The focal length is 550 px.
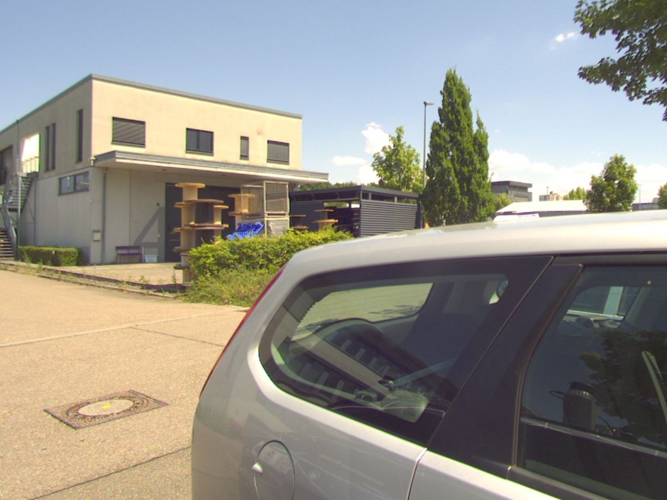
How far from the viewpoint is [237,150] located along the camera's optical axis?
3264 cm

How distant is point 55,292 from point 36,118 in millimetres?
23401

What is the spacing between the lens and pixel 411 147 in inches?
1386

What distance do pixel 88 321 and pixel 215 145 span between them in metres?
22.7

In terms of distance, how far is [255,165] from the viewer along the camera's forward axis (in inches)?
1316

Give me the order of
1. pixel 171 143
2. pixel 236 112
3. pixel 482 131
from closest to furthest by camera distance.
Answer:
pixel 482 131 → pixel 171 143 → pixel 236 112

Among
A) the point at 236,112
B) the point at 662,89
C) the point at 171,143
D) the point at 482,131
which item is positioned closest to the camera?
the point at 662,89

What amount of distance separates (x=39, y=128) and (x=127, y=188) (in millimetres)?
10787

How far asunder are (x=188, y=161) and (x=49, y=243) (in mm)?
11645

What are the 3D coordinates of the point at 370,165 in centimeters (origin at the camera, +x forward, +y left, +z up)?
(3530, -247, 539)

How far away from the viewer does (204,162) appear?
31353 mm

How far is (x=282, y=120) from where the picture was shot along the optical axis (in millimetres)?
34600

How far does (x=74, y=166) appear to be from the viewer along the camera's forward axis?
97.4ft

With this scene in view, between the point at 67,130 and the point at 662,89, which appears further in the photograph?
the point at 67,130

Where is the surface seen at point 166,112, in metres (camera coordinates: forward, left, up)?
(29.96, 8.84, 7.20)

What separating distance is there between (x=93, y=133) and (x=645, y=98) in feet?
82.9

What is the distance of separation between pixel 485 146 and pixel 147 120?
687 inches

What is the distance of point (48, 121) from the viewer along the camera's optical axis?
33.8 metres

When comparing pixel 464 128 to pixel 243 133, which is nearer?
pixel 464 128

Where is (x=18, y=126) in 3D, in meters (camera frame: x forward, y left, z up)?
(39.82, 21.72, 8.39)

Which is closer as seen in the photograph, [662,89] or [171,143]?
[662,89]

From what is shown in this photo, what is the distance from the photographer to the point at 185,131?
3077 cm

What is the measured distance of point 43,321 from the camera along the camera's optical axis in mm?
10631
